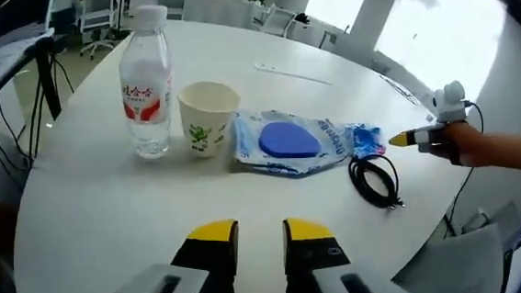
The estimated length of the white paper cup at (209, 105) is 0.089 metres.
